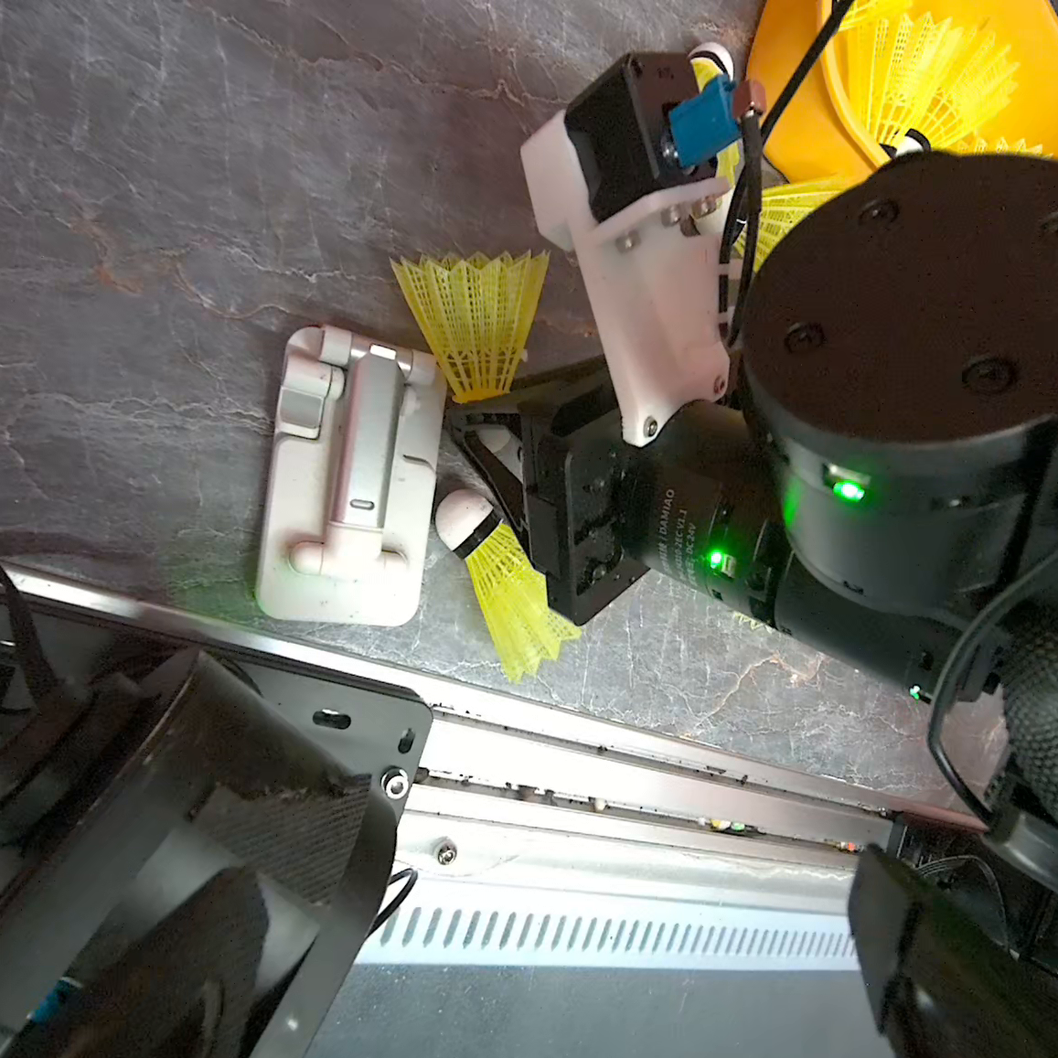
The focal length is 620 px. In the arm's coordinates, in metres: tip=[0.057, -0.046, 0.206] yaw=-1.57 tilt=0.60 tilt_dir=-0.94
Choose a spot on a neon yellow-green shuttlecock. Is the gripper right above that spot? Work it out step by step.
Neon yellow-green shuttlecock: at (472, 299)
Going straight down, the gripper lands at: (342, 623)
Offset right in the image ≈ 0.053 m
Offset up in the image ≈ 0.123 m
Image right, in the arm's axes = (cos(yaw), sin(yaw)) = (cos(-1.57), sin(-1.57)) = (0.001, -1.000)
Image up, in the arm's axes = (-sin(yaw), cos(yaw)) = (1.000, 0.001)
Move = offset right × image right + offset up × image up = 0.053 × (0.001, -1.000) + 0.123 × (1.000, 0.001) = (0.123, -0.053) m
Target = tip + move = (0.057, -0.046) + (0.123, -0.053) = (0.180, -0.099) m
Length of the move = √(0.123² + (-0.053)²) = 0.134 m
Lined up (within 0.02 m)? 0.134 ≥ 0.02, so no
